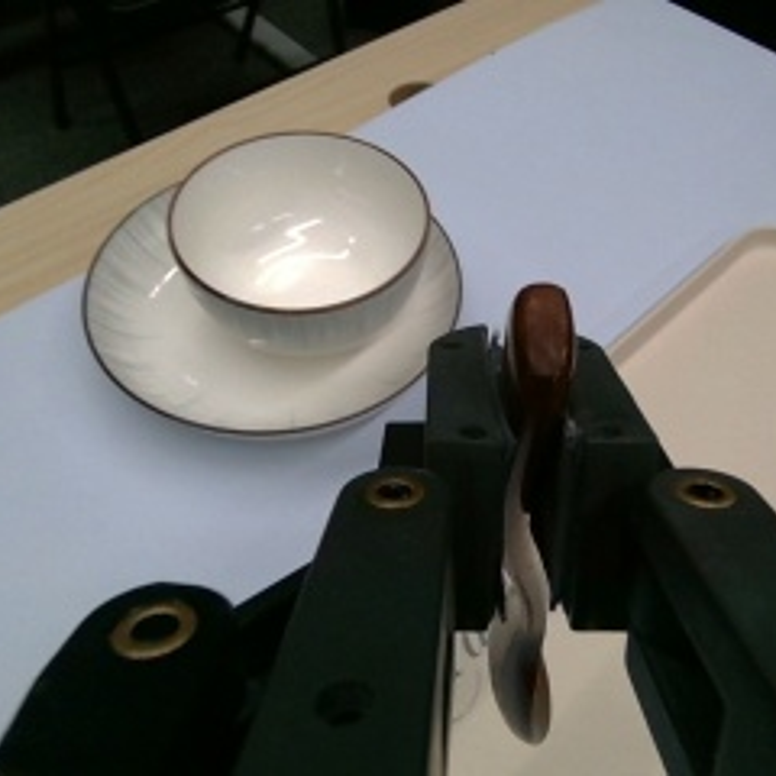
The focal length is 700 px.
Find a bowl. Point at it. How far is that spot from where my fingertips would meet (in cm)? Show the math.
Where the fingertips would meet: at (525, 400), depth ≈ 11.2 cm
Bowl: at (299, 218), depth ≈ 35.1 cm
Forward = object depth - fingertip depth = 35.1 - 11.2 = 23.9 cm
Right of the fingertips ≈ -9.2 cm
Down from the fingertips ≈ -8.7 cm
Distance = √(forward² + right² + down²) = √(23.9² + (-9.2)² + (-8.7)²) = 27.0 cm
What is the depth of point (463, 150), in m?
0.455
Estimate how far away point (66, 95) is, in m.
1.463
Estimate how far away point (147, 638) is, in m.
0.061
